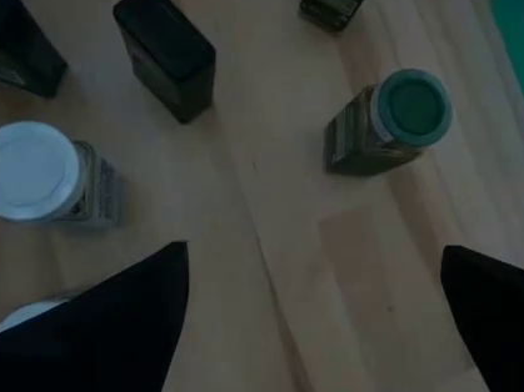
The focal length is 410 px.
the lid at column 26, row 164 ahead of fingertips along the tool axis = 7.6 cm.
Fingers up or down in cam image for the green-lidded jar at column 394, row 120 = Up.
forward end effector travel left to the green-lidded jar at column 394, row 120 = 12.3 cm.
